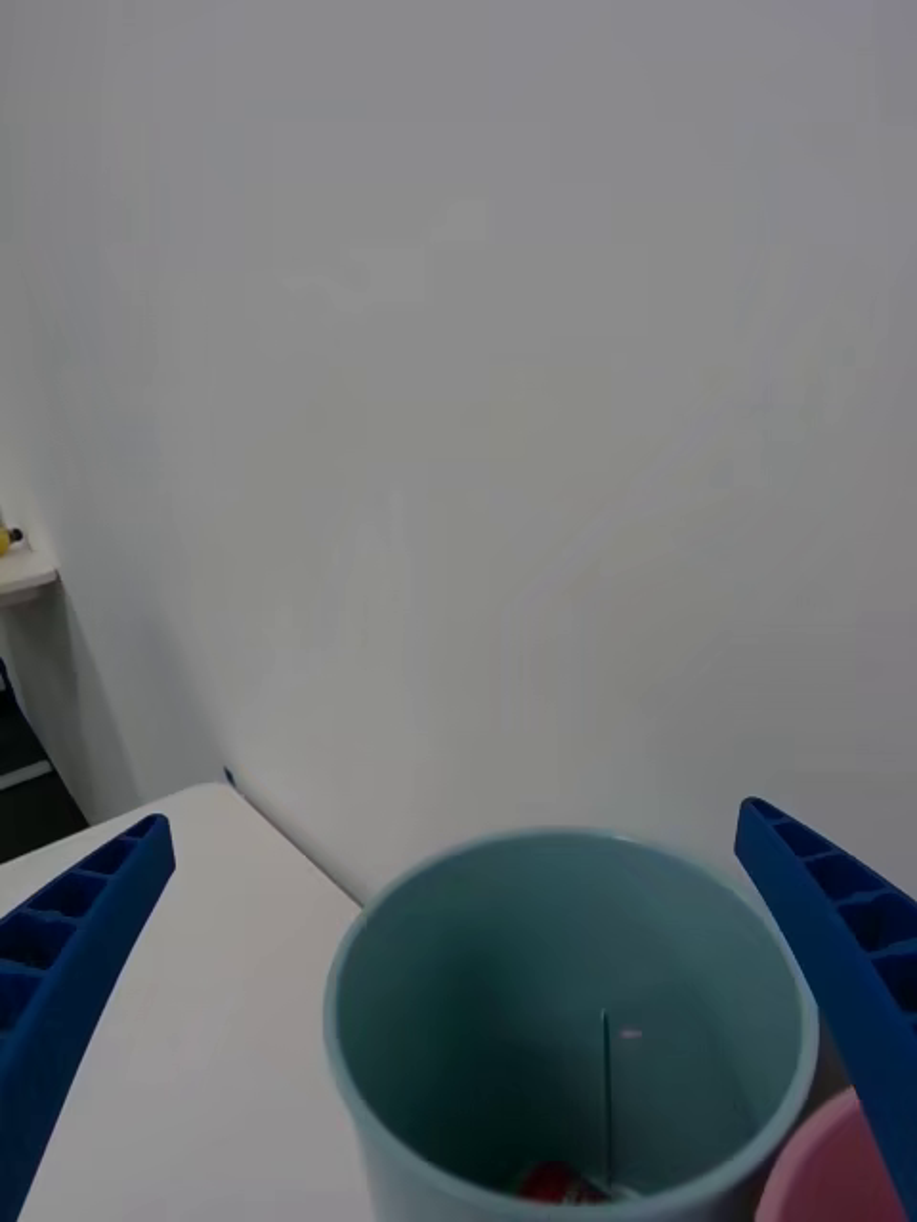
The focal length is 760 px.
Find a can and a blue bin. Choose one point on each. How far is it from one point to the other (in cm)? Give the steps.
Can: at (562, 1182), depth ≈ 38.8 cm
Blue bin: at (574, 1033), depth ≈ 36.7 cm
Gap across the image ≈ 9.1 cm
Depth gap = 38.8 - 36.7 = 2.1 cm
Distance = √(gap across the image² + depth gap²) = √(9.1² + 2.1²) = 9.3 cm
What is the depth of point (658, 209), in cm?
26.4
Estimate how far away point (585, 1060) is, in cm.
37.1
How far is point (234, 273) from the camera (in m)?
0.53
